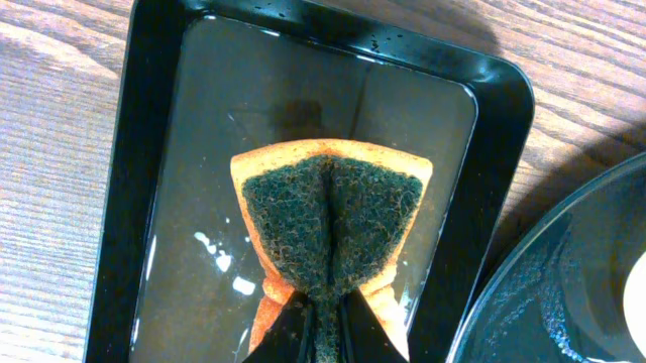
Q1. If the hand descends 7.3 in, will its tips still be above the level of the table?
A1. No

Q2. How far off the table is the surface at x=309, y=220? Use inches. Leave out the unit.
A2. 4.2

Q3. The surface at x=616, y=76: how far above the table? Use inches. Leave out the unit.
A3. 0.0

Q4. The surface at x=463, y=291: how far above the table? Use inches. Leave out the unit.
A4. 1.3

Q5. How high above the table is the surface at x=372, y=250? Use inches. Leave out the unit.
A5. 4.3

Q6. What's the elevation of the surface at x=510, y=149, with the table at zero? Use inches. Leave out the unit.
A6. 1.3

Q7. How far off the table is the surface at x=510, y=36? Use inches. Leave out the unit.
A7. 0.0

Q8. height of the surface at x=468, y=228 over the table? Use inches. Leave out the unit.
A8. 0.8

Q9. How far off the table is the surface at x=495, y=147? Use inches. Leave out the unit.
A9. 0.9

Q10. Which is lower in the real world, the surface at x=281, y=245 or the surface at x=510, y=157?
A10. surface at x=510, y=157

